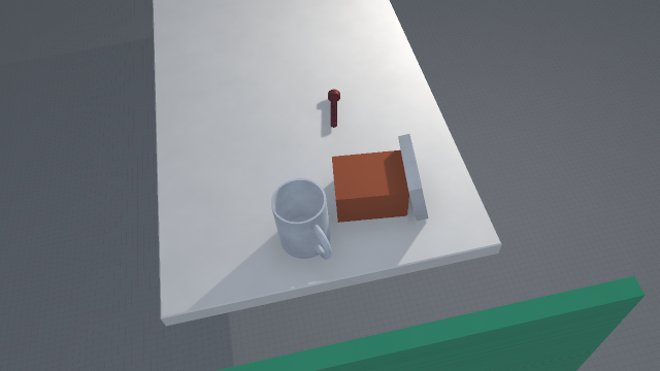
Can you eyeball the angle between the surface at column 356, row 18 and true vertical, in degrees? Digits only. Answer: 90
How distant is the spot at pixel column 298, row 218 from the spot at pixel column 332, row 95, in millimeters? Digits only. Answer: 263
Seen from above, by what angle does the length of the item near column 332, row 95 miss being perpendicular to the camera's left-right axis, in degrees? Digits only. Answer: 5
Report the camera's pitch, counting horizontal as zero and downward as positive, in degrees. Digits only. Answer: 53
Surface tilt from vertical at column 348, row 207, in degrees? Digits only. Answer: 0
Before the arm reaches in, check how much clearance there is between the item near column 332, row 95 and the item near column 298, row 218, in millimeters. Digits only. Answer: 183
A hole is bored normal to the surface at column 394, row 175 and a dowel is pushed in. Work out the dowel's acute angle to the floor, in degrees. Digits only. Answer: 90
